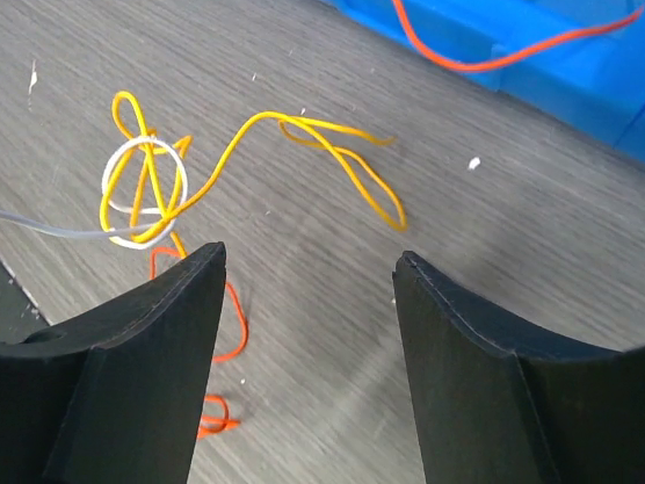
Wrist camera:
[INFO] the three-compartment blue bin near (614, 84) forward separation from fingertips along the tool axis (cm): 1.2
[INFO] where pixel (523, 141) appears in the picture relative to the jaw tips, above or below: above
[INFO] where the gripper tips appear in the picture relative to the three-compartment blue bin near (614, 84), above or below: below
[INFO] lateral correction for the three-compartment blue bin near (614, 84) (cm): right by 7.6
